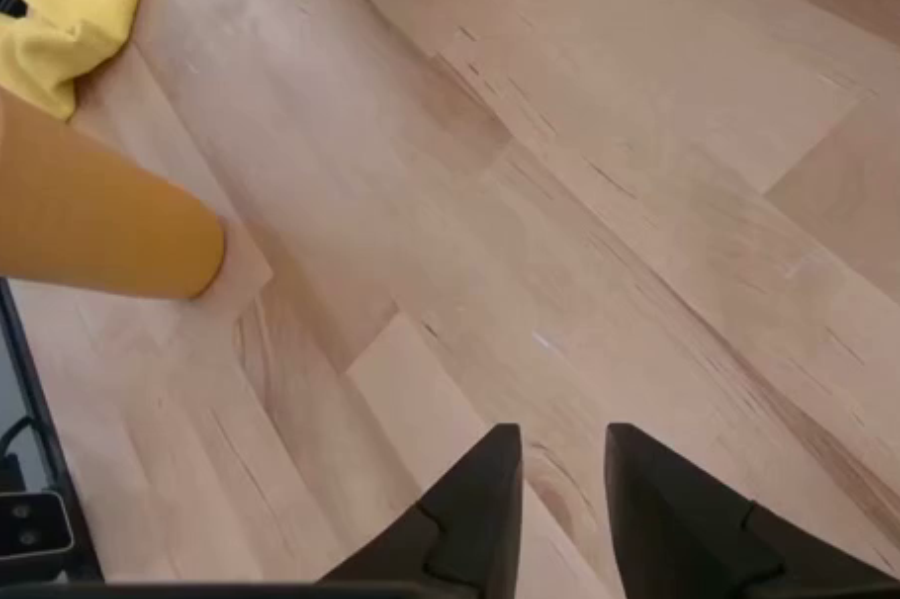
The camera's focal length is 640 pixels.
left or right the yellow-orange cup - left
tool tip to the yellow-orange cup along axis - 17.6 centimetres
